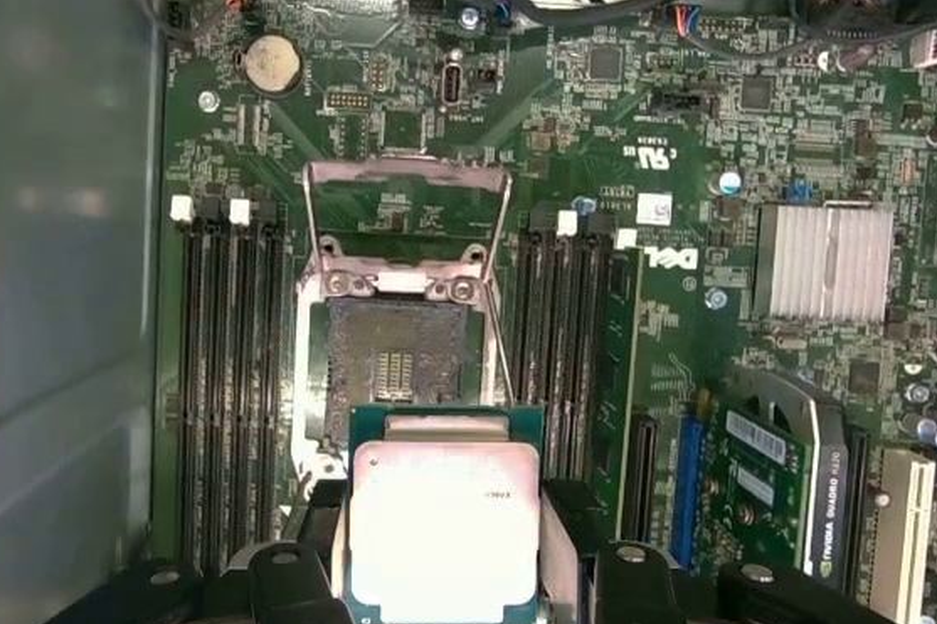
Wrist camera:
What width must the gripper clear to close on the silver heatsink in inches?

1.8 in.

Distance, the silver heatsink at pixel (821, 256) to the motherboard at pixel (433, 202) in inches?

5.7 in.

